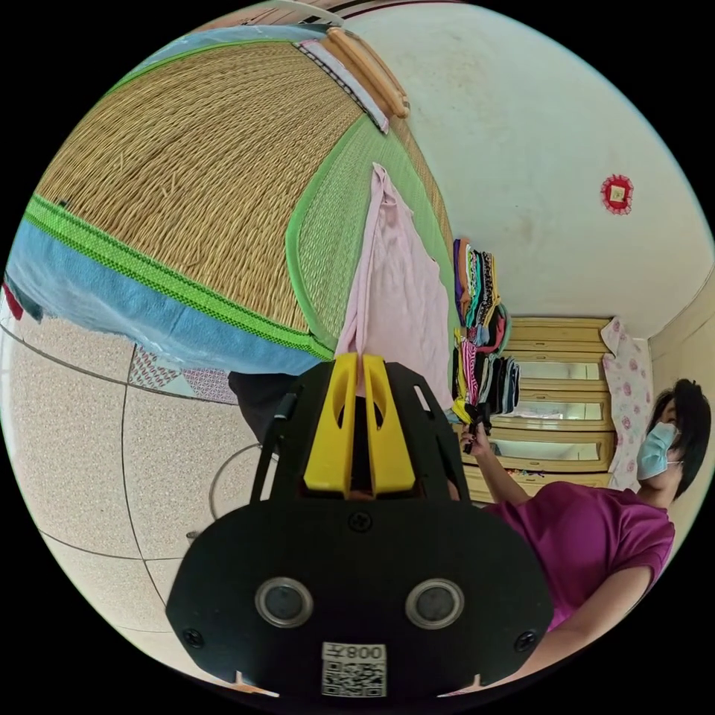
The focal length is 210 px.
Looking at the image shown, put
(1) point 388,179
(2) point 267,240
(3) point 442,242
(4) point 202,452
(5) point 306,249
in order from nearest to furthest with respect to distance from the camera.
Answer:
(2) point 267,240 → (5) point 306,249 → (1) point 388,179 → (4) point 202,452 → (3) point 442,242

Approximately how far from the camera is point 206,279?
135 mm

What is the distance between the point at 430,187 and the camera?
821 mm

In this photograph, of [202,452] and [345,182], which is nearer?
[345,182]

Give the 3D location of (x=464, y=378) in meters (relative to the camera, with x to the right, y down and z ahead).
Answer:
(0.610, 0.092, 1.121)

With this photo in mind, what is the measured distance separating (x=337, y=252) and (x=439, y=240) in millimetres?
891

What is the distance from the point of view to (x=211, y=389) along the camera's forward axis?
69.3cm

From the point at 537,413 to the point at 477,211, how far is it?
83.74 inches

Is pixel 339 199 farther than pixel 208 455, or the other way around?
pixel 208 455

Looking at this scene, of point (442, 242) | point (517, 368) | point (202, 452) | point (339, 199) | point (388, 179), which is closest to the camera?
point (339, 199)

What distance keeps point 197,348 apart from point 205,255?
0.090 meters

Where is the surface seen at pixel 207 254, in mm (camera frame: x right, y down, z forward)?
(-125, -90, 133)

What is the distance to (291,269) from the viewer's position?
8.10 inches

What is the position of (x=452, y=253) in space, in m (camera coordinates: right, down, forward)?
(0.656, -0.762, 1.268)

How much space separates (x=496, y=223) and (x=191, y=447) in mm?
2130

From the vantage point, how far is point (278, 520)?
0.150ft

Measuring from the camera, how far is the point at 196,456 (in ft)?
2.063

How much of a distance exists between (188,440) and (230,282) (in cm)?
79.4

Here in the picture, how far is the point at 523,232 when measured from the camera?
105.1cm

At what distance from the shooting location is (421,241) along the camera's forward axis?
650 mm

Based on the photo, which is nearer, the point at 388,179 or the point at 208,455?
the point at 388,179

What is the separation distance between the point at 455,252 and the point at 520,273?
81.4 centimetres

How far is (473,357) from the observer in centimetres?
122.1
